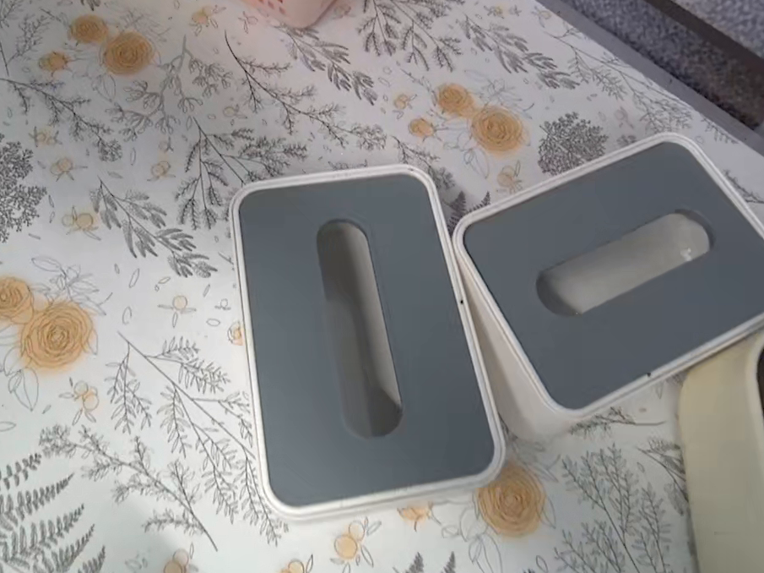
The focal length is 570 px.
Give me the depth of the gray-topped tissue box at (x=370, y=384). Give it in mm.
The gray-topped tissue box at (x=370, y=384) sits about 304 millimetres away.
